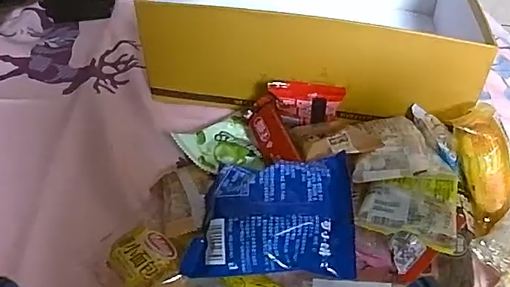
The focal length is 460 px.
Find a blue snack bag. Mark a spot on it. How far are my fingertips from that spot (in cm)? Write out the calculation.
Where the fingertips would meet: pixel (208, 269), depth ≈ 13.1 cm
Blue snack bag: pixel (280, 227), depth ≈ 29.1 cm
Forward = object depth - fingertip depth = 29.1 - 13.1 = 16.0 cm
Right of the fingertips ≈ 4.5 cm
Down from the fingertips ≈ 1.5 cm
Total distance = √(forward² + right² + down²) = √(16.0² + 4.5² + 1.5²) = 16.7 cm
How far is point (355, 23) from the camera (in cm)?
35.1
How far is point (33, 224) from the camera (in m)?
0.386
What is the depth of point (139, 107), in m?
0.469
